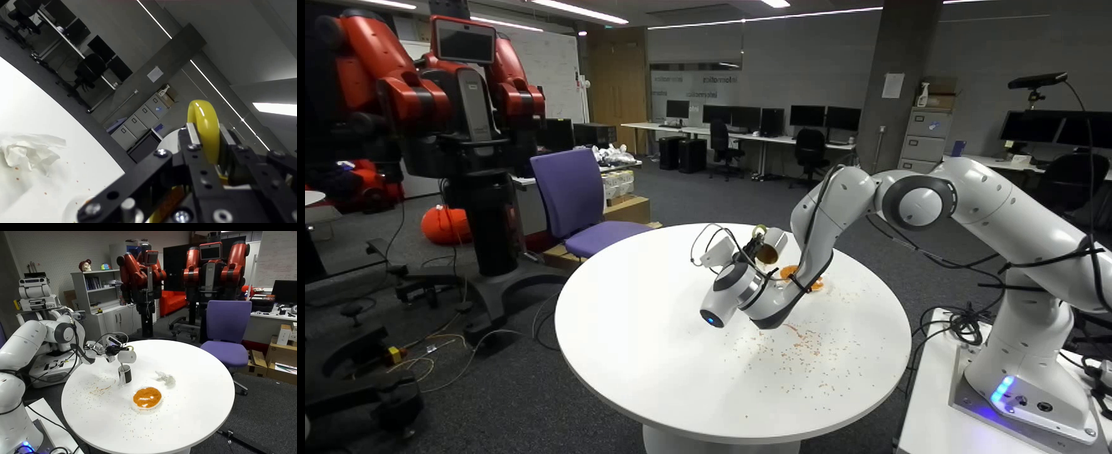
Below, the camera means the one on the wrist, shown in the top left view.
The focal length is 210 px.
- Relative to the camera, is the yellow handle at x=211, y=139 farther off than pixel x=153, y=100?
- No
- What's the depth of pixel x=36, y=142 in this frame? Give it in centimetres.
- About 39.4 cm from the camera.
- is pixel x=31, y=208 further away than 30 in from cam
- No
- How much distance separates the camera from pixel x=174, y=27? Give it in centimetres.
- Around 475.9 cm.
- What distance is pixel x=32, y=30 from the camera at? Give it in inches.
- Pixel x=32, y=30 sits about 161.9 in away.
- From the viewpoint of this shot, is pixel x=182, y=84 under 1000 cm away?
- Yes
